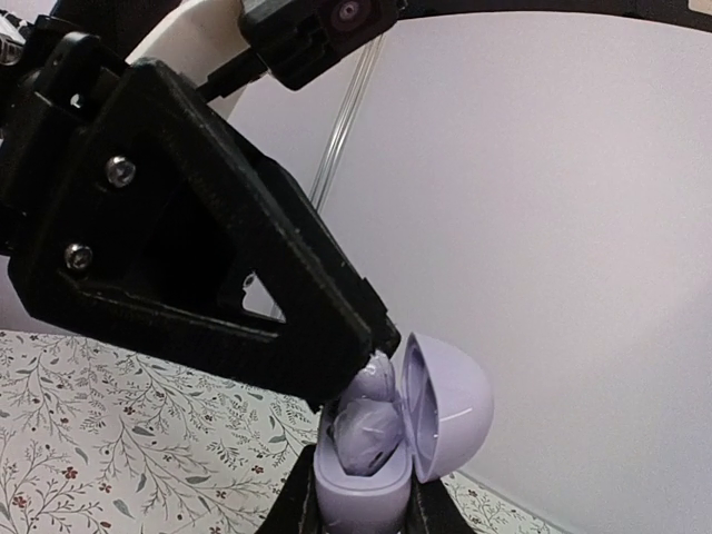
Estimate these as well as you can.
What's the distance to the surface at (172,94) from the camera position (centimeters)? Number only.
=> 6.3
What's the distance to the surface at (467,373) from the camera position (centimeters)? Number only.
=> 7.4
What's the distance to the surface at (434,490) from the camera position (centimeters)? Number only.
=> 6.9
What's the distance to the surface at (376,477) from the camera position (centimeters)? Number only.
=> 6.3
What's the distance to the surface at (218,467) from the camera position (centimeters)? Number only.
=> 42.7
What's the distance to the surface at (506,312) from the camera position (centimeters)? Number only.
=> 62.9
